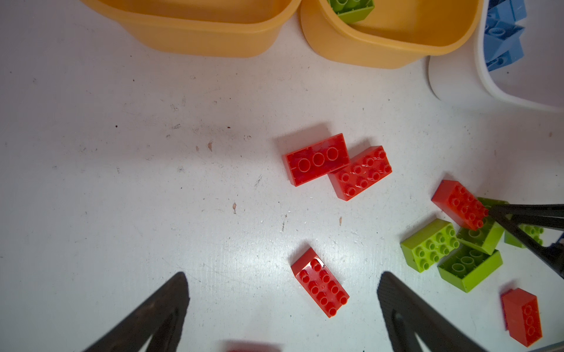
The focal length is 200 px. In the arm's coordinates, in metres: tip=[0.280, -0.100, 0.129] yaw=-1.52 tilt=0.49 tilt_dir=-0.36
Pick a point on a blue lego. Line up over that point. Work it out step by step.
Blue lego: pixel (502, 34)
Spot straight below the gripper: (258, 221)
Error right in the picture ~ 0.244 m
Error up in the picture ~ 0.180 m
Picture right, in the arm's axes = (cos(yaw), sin(yaw)) = (cos(-1.52), sin(-1.52)) = (0.051, -0.999)
Picture up, in the arm's axes = (-sin(yaw), cos(yaw)) = (0.999, 0.051)
Move = error right * picture right + error up * picture up = 0.244 * (0.051, -0.999) + 0.180 * (0.999, 0.051) = (0.192, -0.235) m
Goal = tip + move = (0.280, -0.100) + (0.192, -0.235) = (0.472, -0.335) m
Distance to move = sqrt(0.192**2 + (-0.235)**2) = 0.303 m
Lined up already (within 0.02 m)? 0.303 >= 0.02, so no
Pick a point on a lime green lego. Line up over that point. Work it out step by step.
Lime green lego: pixel (433, 241)
Spot straight below the gripper: (258, 221)
Error right in the picture ~ 0.210 m
Error up in the picture ~ -0.032 m
Picture right, in the arm's axes = (cos(yaw), sin(yaw)) = (cos(-1.52), sin(-1.52)) = (0.051, -0.999)
Picture up, in the arm's axes = (-sin(yaw), cos(yaw)) = (0.999, 0.051)
Move = error right * picture right + error up * picture up = 0.210 * (0.051, -0.999) + (-0.032) * (0.999, 0.051) = (-0.021, -0.211) m
Goal = tip + move = (0.280, -0.100) + (-0.021, -0.211) = (0.259, -0.311) m
Distance to move = sqrt((-0.021)**2 + (-0.211)**2) = 0.212 m
Lined up already (within 0.02 m)? 0.212 >= 0.02, so no
